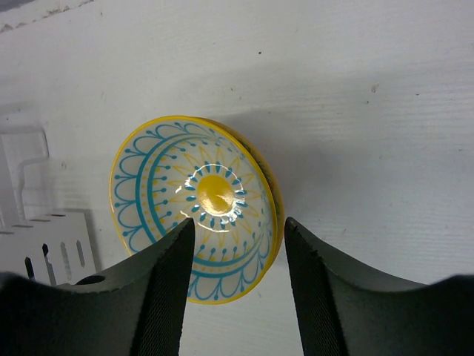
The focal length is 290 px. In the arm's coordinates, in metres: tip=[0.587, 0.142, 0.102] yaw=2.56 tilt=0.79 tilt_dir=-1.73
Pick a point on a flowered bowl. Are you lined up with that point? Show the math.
Flowered bowl: at (180, 168)
Going straight down, the gripper lands at: (281, 188)
Error right in the picture ≈ -0.071 m
Error up in the picture ≈ 0.015 m
Picture right, in the arm's axes = (cos(yaw), sin(yaw)) = (cos(2.56), sin(2.56)) = (-0.836, 0.549)
Picture up, in the arm's axes = (-sin(yaw), cos(yaw)) = (-0.549, -0.836)
Move = error right · picture right + error up · picture up = -0.071 · (-0.836, 0.549) + 0.015 · (-0.549, -0.836) = (0.051, -0.052) m
New position = tip + move = (0.587, 0.142) + (0.051, -0.052) = (0.638, 0.090) m
Length of the move = √(0.051² + (-0.052)²) = 0.073 m
Lined up (within 0.02 m)? 0.073 ≥ 0.02, so no
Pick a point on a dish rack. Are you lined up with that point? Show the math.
Dish rack: at (45, 244)
Going straight down, the gripper lands at: (281, 188)
Error right in the picture ≈ -0.205 m
Error up in the picture ≈ -0.057 m
Picture right, in the arm's axes = (cos(yaw), sin(yaw)) = (cos(2.56), sin(2.56)) = (-0.836, 0.549)
Picture up, in the arm's axes = (-sin(yaw), cos(yaw)) = (-0.549, -0.836)
Move = error right · picture right + error up · picture up = -0.205 · (-0.836, 0.549) + (-0.057) · (-0.549, -0.836) = (0.203, -0.065) m
New position = tip + move = (0.587, 0.142) + (0.203, -0.065) = (0.790, 0.077) m
Length of the move = √(0.203² + (-0.065)²) = 0.213 m
Lined up (within 0.02 m)? 0.213 ≥ 0.02, so no
